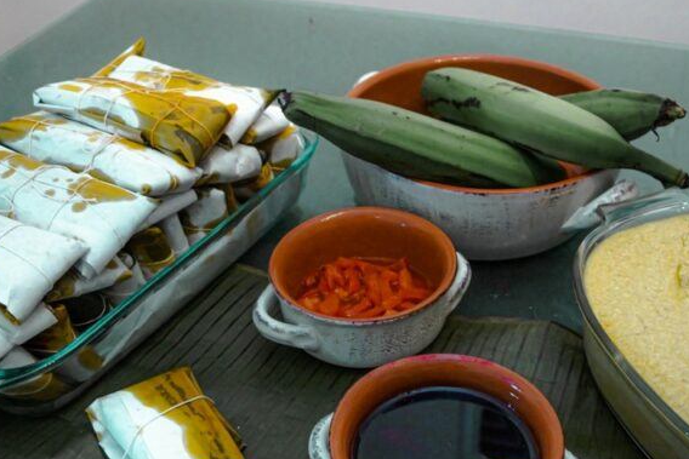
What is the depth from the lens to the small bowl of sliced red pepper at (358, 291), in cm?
72.1
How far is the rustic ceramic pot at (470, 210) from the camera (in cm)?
75.8
